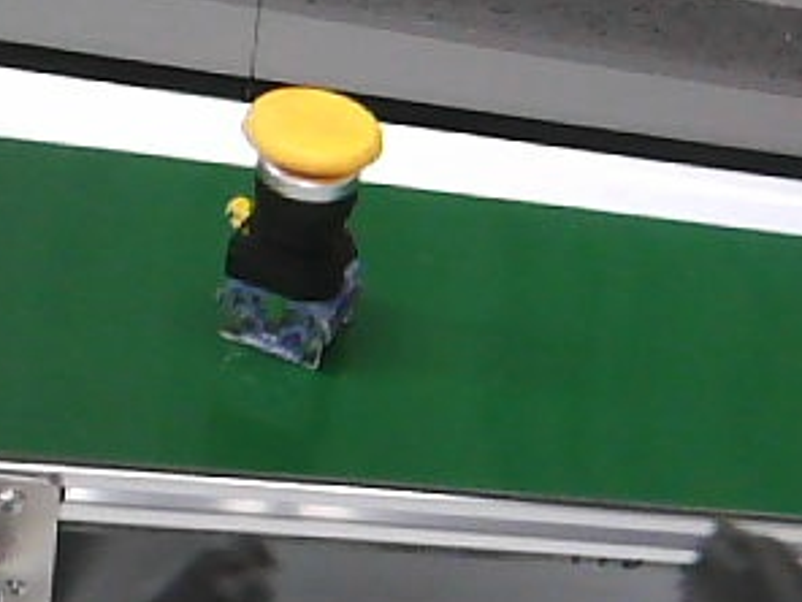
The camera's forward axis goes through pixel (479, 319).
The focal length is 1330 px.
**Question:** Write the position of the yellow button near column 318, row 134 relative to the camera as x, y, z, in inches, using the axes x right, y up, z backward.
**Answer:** (-1.7, 1.9, -13.9)

